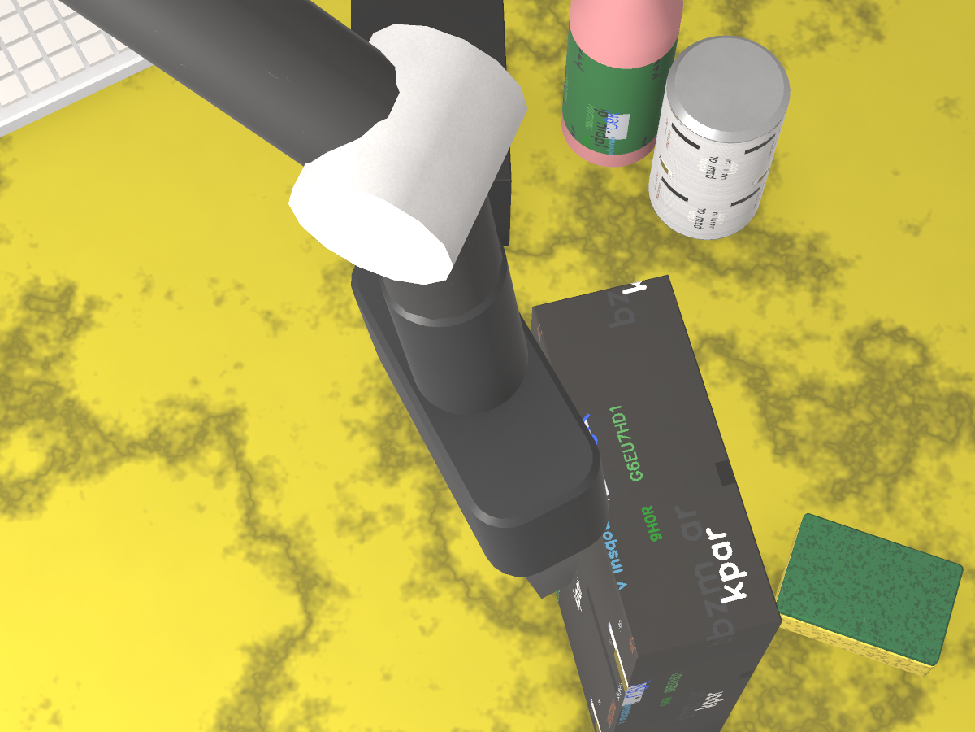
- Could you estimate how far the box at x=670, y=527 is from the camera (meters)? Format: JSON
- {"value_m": 0.798}
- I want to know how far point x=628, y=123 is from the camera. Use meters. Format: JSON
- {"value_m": 1.071}
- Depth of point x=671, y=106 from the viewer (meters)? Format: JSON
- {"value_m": 0.998}
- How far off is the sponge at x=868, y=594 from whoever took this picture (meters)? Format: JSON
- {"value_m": 0.986}
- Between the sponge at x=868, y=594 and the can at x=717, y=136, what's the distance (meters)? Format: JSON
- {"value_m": 0.253}
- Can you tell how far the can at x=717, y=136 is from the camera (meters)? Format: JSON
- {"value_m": 0.989}
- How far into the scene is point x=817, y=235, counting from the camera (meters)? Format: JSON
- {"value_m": 1.101}
